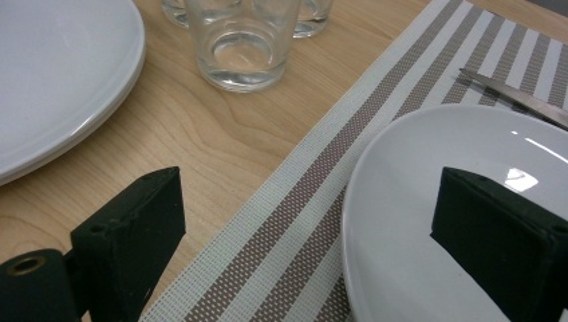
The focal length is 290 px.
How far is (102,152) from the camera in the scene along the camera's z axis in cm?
16.0

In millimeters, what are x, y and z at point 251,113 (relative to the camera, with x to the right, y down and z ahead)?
(-20, -30, 187)

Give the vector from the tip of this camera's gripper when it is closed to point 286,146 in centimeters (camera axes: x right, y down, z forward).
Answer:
(-0.7, -1.5, 6.4)

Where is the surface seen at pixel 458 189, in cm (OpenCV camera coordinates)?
(5.0, 0.8, 8.3)

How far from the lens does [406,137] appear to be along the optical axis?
0.567ft

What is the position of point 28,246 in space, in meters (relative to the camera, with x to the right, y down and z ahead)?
(-0.115, 0.039, 0.130)

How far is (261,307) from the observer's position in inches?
5.03

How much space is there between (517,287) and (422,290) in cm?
7.8

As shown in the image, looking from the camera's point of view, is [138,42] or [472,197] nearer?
[472,197]

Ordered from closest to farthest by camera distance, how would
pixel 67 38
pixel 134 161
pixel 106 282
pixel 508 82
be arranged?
pixel 106 282 → pixel 134 161 → pixel 67 38 → pixel 508 82

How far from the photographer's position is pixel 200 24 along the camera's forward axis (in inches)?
6.34

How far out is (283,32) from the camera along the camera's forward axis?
0.170m

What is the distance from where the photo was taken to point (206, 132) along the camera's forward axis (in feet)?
0.575

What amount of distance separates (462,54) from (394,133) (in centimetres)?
14.6

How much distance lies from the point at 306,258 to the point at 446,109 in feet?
0.424

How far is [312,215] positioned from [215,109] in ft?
0.299

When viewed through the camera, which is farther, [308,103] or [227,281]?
[308,103]

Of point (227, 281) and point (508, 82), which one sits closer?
point (227, 281)

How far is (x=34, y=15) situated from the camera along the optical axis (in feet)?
0.654

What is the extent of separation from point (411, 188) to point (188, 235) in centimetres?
12.3

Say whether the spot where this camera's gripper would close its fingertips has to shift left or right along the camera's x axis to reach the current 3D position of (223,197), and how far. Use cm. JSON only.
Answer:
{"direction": "left", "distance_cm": 4.1}

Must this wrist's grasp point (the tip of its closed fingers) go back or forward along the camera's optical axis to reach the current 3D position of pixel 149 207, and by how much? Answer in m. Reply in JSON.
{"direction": "back", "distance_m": 0.041}

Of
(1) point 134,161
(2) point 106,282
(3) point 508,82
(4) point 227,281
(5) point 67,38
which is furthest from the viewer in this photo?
(3) point 508,82

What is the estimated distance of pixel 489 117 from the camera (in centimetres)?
18.7

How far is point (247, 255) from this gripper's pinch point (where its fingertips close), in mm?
54

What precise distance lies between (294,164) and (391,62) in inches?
5.16

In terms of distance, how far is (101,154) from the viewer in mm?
159
